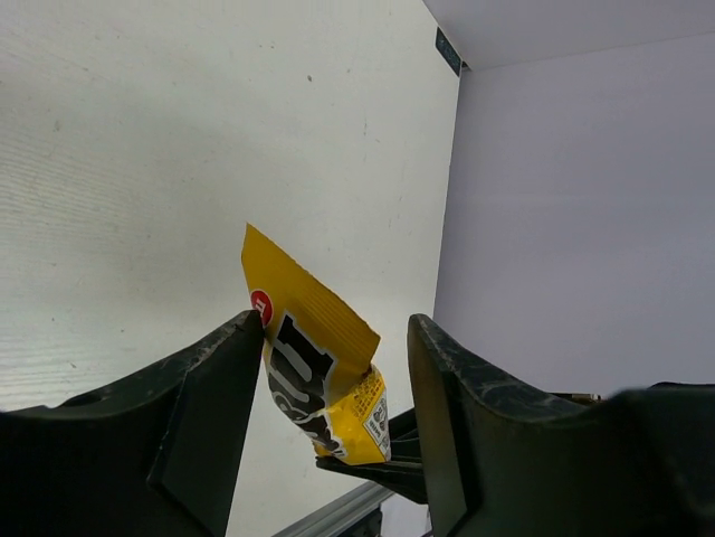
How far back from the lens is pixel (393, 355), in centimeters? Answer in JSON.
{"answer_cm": 65.2}

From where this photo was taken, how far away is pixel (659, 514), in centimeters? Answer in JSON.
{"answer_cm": 3.4}

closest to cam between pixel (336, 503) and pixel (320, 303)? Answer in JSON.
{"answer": "pixel (320, 303)"}

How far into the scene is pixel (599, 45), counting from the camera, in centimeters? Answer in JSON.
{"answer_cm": 68.3}

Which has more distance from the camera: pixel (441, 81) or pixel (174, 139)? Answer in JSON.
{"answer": "pixel (441, 81)"}

